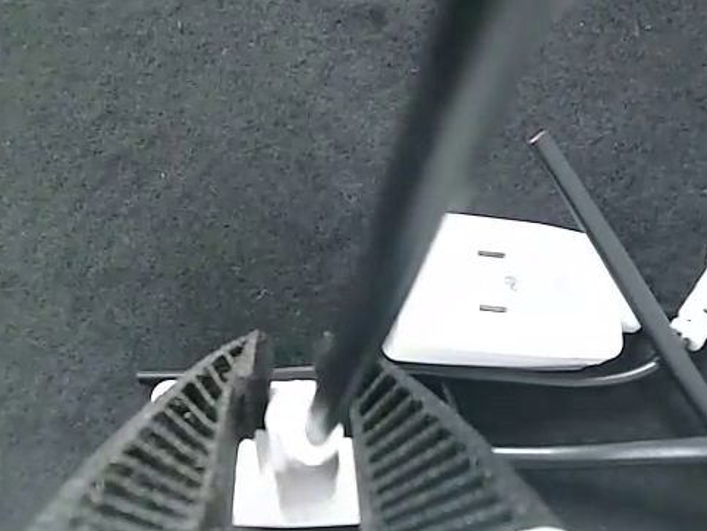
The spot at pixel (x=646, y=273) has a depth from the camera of 0.158 m.
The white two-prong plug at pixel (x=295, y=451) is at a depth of 0.110 m.
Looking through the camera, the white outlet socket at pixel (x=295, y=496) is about 0.117 m away.
